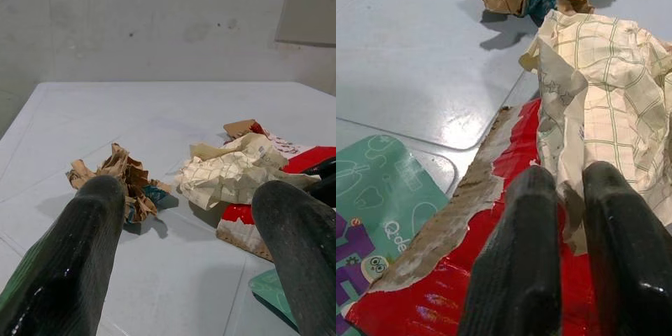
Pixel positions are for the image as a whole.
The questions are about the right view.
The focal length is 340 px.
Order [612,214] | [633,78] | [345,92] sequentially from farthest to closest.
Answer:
1. [345,92]
2. [633,78]
3. [612,214]

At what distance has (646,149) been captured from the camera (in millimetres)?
129

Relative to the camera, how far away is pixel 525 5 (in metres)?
0.187

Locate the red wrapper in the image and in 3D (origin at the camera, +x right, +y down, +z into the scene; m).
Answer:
(453, 289), at (-0.014, 0.035, 0.104)

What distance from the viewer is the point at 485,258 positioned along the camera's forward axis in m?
0.065

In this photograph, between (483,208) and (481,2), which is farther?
(481,2)

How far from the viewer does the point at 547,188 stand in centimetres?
7.9

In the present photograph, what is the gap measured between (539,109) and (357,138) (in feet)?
0.274

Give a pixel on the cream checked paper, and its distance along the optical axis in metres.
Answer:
[627, 104], 0.137 metres

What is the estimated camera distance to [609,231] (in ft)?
0.215

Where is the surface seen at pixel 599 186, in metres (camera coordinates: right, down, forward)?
(0.024, 0.005, 0.084)

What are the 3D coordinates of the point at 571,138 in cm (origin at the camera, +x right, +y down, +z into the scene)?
(2.3, -1.0, 11.3)

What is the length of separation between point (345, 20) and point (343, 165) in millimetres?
101

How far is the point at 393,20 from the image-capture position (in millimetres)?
198

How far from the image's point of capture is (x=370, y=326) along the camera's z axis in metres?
0.109

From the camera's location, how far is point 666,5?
216 millimetres

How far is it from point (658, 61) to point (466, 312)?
144mm

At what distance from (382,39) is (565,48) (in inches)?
4.01

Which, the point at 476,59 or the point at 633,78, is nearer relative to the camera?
the point at 633,78
